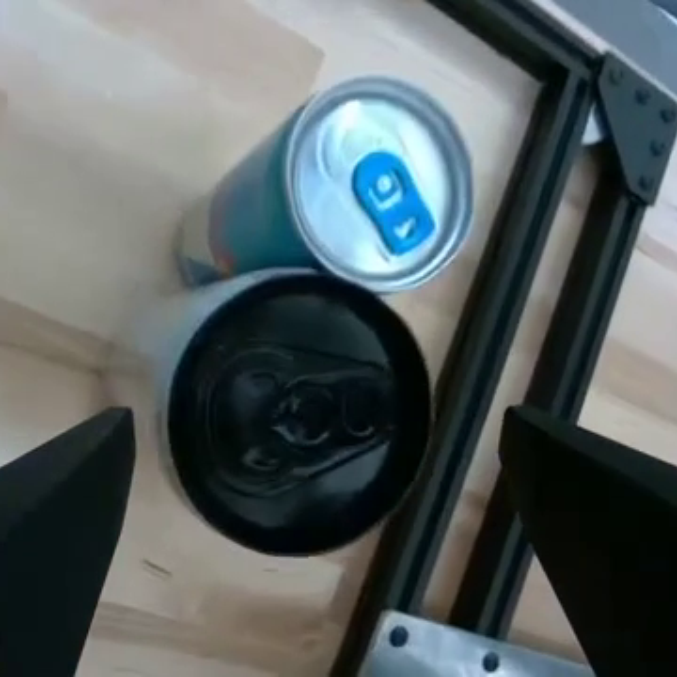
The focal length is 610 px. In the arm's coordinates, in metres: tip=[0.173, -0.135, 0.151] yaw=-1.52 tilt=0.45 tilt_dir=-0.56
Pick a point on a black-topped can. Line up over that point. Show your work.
Black-topped can: pixel (298, 418)
Spot straight below the gripper: (315, 429)
Offset right in the picture ≈ -0.004 m
Offset up in the picture ≈ 0.002 m
Picture right, in the arm's axes = (cos(yaw), sin(yaw)) = (cos(-1.52), sin(-1.52)) = (0.051, -0.999)
Picture up, in the arm's axes = (-sin(yaw), cos(yaw)) = (0.999, 0.051)
Move = offset right × picture right + offset up × picture up = -0.004 × (0.051, -0.999) + 0.002 × (0.999, 0.051) = (0.002, 0.004) m
New position = tip + move = (0.173, -0.135) + (0.002, 0.004) = (0.175, -0.131) m
Distance to move = √(0.002² + 0.004²) = 0.004 m
Lined up to begin with (within 0.02 m)? 0.004 < 0.02, so yes
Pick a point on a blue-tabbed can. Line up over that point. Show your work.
Blue-tabbed can: pixel (363, 185)
Spot straight below the gripper: (315, 429)
Offset right in the picture ≈ 0.019 m
Offset up in the picture ≈ 0.053 m
Picture right, in the arm's axes = (cos(yaw), sin(yaw)) = (cos(-1.52), sin(-1.52)) = (0.051, -0.999)
Picture up, in the arm's axes = (-sin(yaw), cos(yaw)) = (0.999, 0.051)
Move = offset right × picture right + offset up × picture up = 0.019 × (0.051, -0.999) + 0.053 × (0.999, 0.051) = (0.054, -0.016) m
New position = tip + move = (0.173, -0.135) + (0.054, -0.016) = (0.227, -0.151) m
Distance to move = √(0.054² + (-0.016)²) = 0.056 m
Lined up to begin with (within 0.02 m)? 0.056 ≥ 0.02, so no
